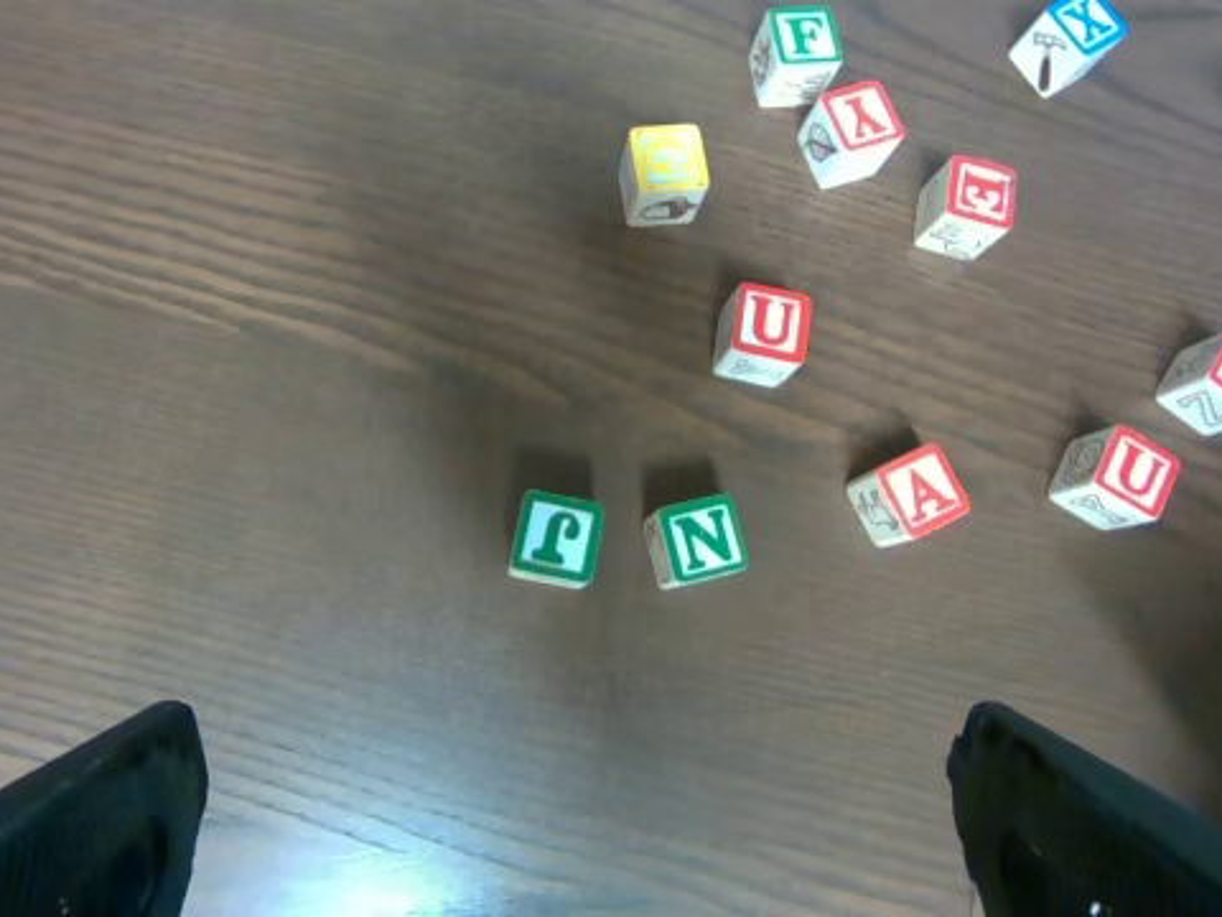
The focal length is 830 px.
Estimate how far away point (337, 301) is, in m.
0.347
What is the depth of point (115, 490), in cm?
32.2
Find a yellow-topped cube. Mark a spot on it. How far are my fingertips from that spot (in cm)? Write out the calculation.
Where the fingertips would meet: at (561, 753), depth ≈ 9.5 cm
Yellow-topped cube: at (663, 174), depth ≈ 34.2 cm
Ahead = object depth − fingertip depth = 34.2 − 9.5 = 24.7 cm
Right of the fingertips ≈ 3.9 cm
Down from the fingertips ≈ -15.2 cm
Total distance = √(ahead² + right² + down²) = √(24.7² + 3.9² + (-15.2)²) = 29.3 cm
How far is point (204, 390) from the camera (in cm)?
33.4
